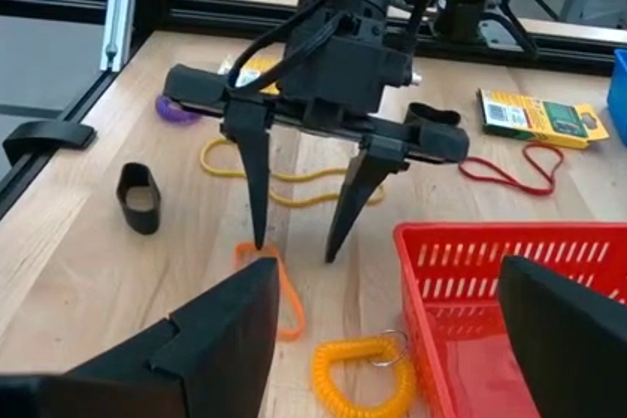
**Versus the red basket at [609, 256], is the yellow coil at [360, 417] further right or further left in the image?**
left

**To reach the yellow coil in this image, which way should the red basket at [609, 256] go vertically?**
down

